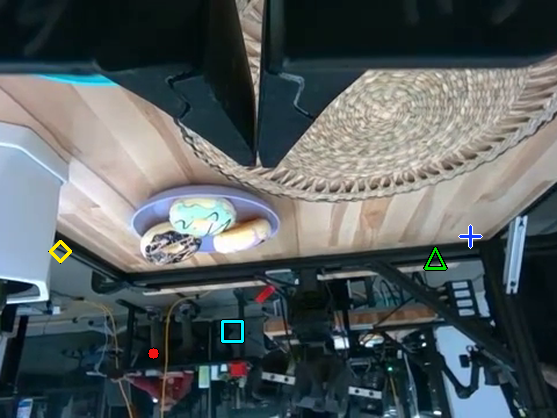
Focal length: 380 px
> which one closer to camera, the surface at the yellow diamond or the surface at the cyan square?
The surface at the yellow diamond
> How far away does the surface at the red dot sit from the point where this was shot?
3877 millimeters
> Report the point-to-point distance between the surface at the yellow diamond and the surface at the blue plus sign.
716 millimeters
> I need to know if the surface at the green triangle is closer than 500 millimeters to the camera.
No
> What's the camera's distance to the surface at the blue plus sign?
709 millimeters
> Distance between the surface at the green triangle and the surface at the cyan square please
3473 millimeters
